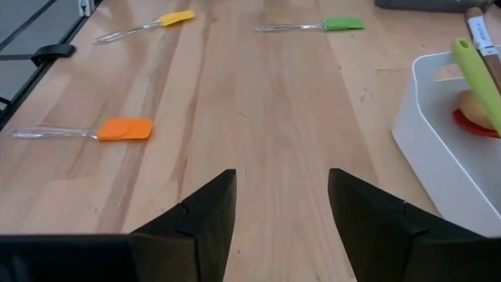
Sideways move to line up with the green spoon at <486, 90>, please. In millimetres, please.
180 millimetres right.

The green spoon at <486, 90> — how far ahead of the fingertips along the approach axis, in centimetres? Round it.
13 centimetres.

